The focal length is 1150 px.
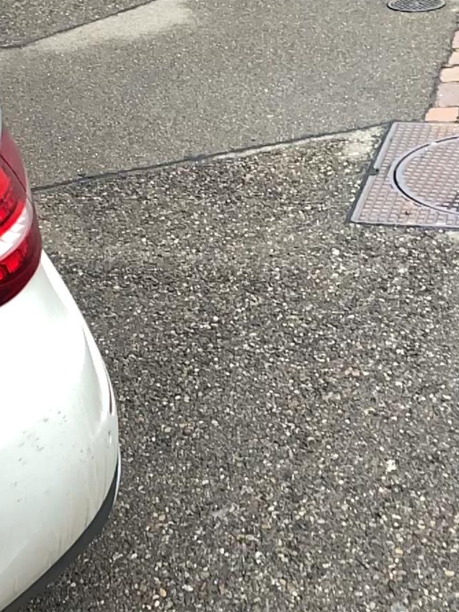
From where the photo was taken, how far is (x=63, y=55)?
4.72 metres

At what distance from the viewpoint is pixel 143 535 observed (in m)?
2.23

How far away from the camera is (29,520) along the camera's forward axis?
158 cm

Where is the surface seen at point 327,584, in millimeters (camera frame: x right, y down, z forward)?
(178, 505, 2073)

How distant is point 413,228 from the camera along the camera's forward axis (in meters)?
3.30

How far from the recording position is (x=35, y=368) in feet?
4.99

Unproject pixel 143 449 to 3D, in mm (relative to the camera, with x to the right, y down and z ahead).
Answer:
(-183, 308, 2464)

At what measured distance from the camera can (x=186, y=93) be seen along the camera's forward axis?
4.32 m

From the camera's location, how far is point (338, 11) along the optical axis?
16.3ft

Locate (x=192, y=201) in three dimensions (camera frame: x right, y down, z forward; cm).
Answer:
(-11, -32, 355)

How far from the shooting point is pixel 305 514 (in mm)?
2244

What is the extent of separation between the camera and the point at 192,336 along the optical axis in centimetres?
285
